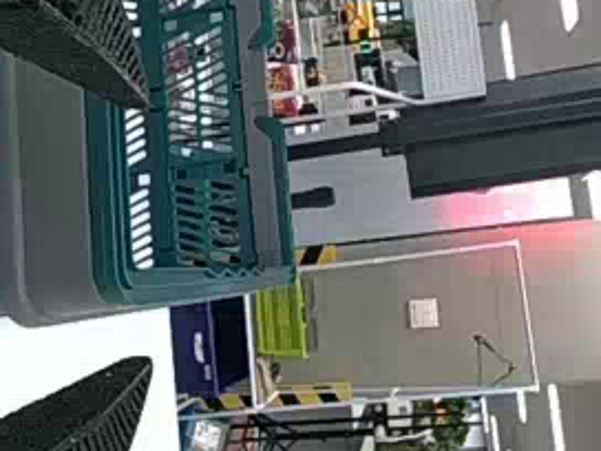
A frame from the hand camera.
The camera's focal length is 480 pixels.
I want to know how far point <387, 310> is from the camera. 2.17 m.
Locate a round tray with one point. Not found.
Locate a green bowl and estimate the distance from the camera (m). No green bowl in this image.
